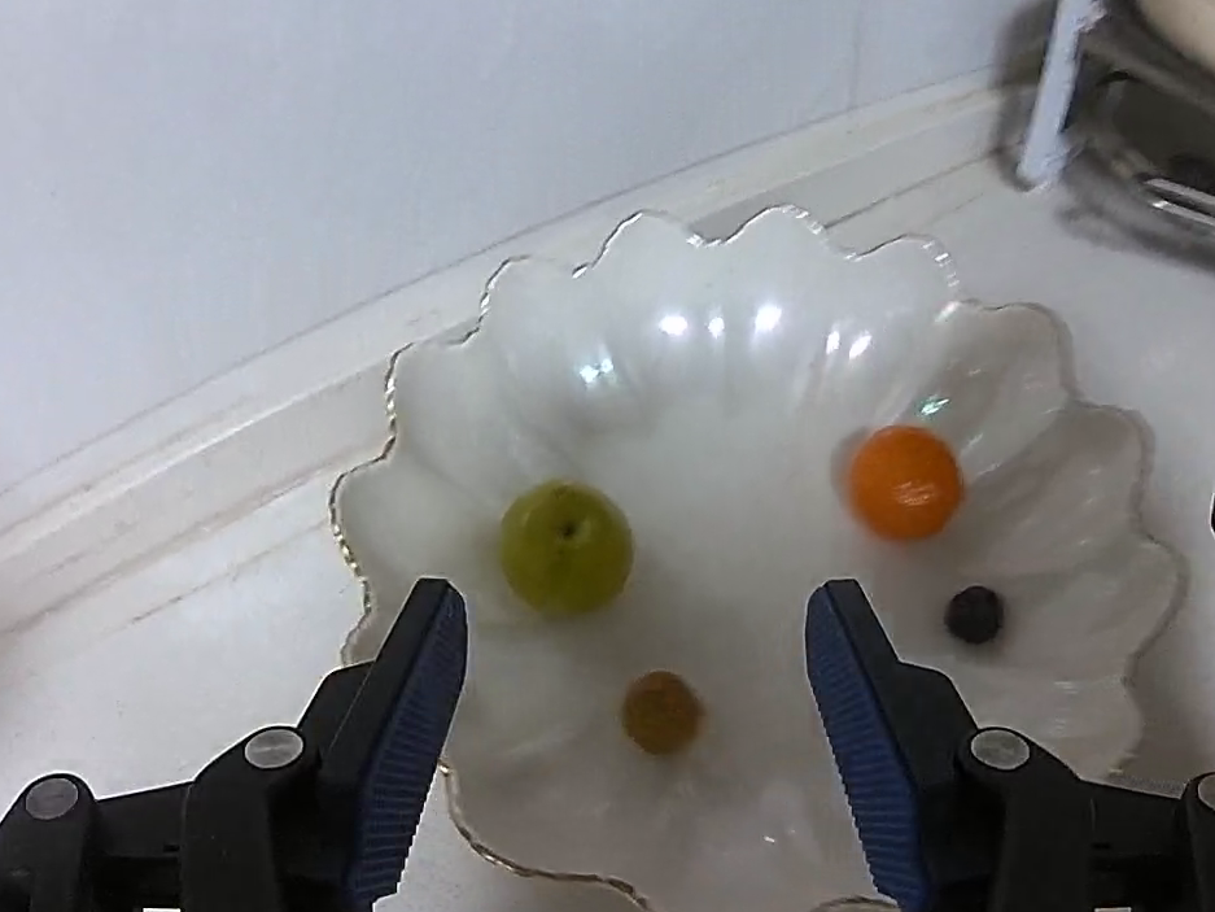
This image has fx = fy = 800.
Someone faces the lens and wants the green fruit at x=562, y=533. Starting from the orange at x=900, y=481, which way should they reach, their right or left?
right
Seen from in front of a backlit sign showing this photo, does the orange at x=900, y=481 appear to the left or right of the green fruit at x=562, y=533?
right
